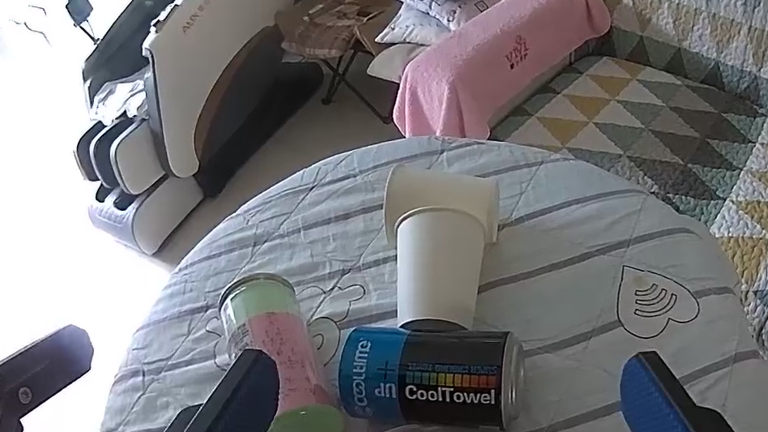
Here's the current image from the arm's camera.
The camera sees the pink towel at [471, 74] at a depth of 37.8 inches.
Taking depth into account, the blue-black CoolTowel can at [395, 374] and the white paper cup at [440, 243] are 4.1 inches apart.
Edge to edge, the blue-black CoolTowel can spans 2.3 inches.
